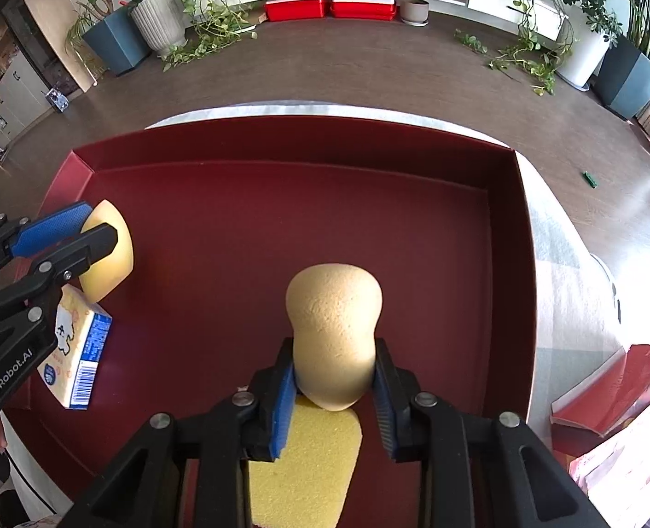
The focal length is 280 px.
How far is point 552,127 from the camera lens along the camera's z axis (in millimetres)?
760

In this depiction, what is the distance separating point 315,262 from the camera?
0.147 m

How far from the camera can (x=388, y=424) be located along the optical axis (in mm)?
72

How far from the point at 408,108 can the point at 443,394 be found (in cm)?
94.7

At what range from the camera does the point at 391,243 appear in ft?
0.481

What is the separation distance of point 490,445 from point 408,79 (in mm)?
1158

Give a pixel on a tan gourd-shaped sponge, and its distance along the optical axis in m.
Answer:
(334, 316), 0.098 m

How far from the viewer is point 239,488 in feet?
0.144

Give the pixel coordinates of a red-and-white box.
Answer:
(618,394)

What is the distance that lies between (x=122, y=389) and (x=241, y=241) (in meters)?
0.124

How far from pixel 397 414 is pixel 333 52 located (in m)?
1.344

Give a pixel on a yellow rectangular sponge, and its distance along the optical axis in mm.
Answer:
(304, 472), 90 mm

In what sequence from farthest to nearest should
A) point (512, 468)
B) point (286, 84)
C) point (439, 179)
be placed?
point (286, 84) > point (439, 179) > point (512, 468)

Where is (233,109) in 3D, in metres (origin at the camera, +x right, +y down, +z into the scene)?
(-0.078, -0.131, 0.204)

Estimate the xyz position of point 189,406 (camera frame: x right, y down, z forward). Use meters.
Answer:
(-0.074, 0.076, 0.126)

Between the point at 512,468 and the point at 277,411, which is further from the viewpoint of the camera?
the point at 277,411

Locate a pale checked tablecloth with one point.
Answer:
[562,251]

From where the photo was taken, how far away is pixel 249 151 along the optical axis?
0.546 feet

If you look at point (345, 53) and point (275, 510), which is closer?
point (275, 510)

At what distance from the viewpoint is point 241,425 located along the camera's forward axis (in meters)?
0.067

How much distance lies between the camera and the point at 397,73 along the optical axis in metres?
0.904
